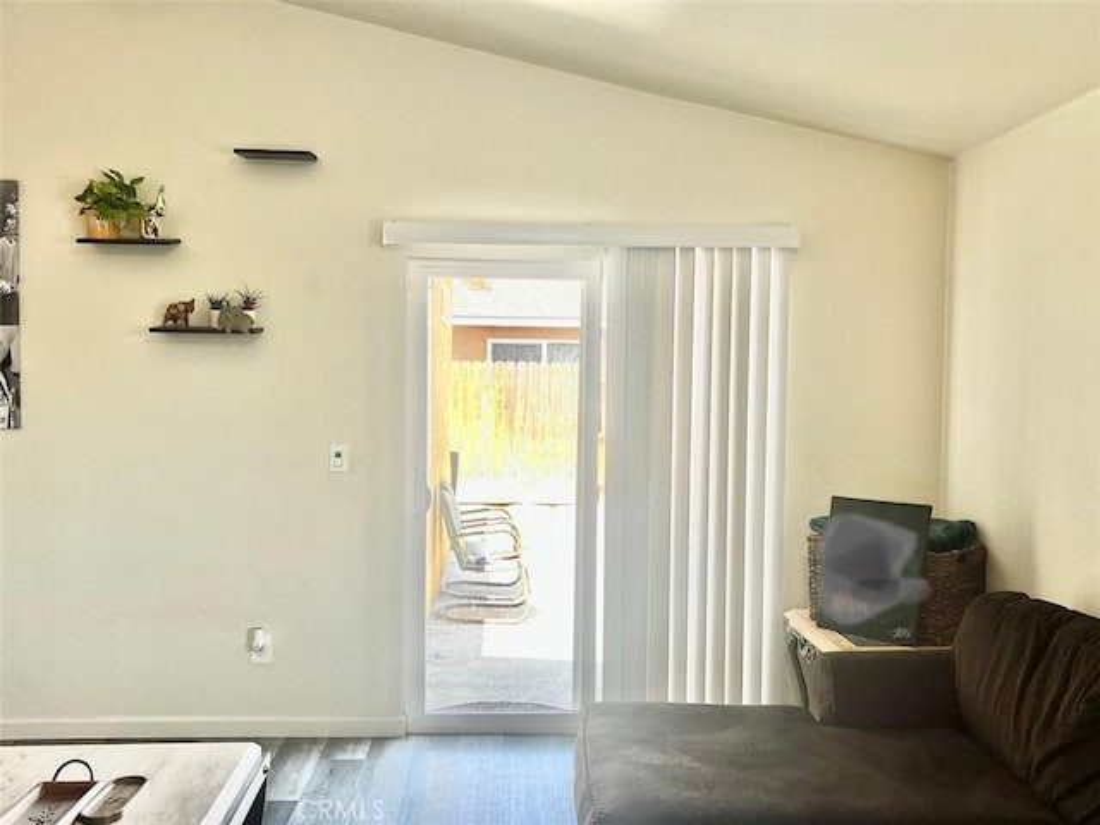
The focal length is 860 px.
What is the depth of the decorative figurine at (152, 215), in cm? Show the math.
Opposite edges: (161, 184), (148, 239)
True span ≈ 21.2 cm
Span in pixels = √((161 - 148)² + (239 - 184)²) = 57 px
Depth = focal length × true span / span in pixels = 860 × 21.2 / 57 = 319.9 cm
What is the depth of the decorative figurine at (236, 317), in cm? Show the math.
Opposite edges: (217, 320), (255, 320)
True span ≈ 13.9 cm
Span in pixels = 255 - 217 = 38 px
Depth = focal length × true span / span in pixels = 860 × 13.9 / 38 = 314.6 cm
